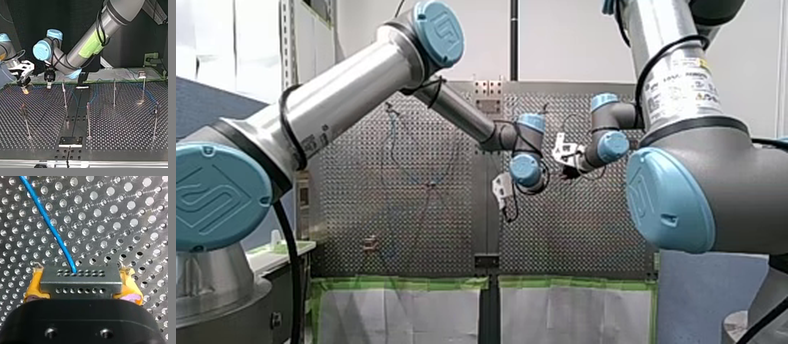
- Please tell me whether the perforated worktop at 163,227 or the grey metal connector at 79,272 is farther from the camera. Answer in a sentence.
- Of the perforated worktop at 163,227 and the grey metal connector at 79,272, the more remote from the camera is the perforated worktop.
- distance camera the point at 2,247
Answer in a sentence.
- The picture puts the point at 2,247 at a depth of 0.324 metres.
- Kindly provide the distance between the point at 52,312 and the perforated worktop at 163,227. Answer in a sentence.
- As the crow flies, the point at 52,312 to the perforated worktop at 163,227 is 0.207 metres.
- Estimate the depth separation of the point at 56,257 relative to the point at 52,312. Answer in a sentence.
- From the viewpoint, the point at 56,257 is farther than the point at 52,312 by approximately 0.221 metres.
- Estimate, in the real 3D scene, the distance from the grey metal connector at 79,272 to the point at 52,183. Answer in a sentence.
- The direct distance between the grey metal connector at 79,272 and the point at 52,183 works out to 0.186 metres.
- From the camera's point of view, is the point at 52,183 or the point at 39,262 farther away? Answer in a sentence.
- Checking the point at 39,262 against the point at 52,183, the farther from the camera turns out to be the point at 39,262.
